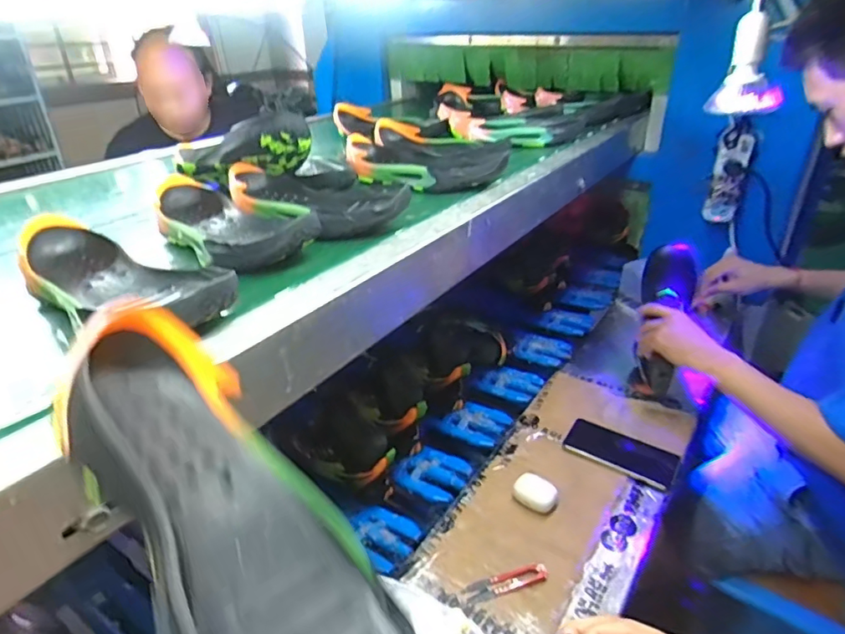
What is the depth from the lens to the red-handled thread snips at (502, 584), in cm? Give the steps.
Opposite edges: (458, 598), (547, 569)
Actual size across the line of sight: about 10.9 cm
Size in the image = sqrt((547 - 458)^2 + (598 - 569)^2) = 94 px
Focal length: about 540 px
Distance from the camera = focal length * actual size / size in the image = 540 * 10.9 / 94 = 62.6 cm
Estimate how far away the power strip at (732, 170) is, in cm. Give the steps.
Opposite edges: (744, 116), (717, 224)
Actual size across the line of sight: about 22.5 cm
Size in the image = sqrt((744 - 717)^2 + (224 - 116)^2) = 111 px
Distance from the camera = focal length * actual size / size in the image = 540 * 22.5 / 111 = 109.5 cm
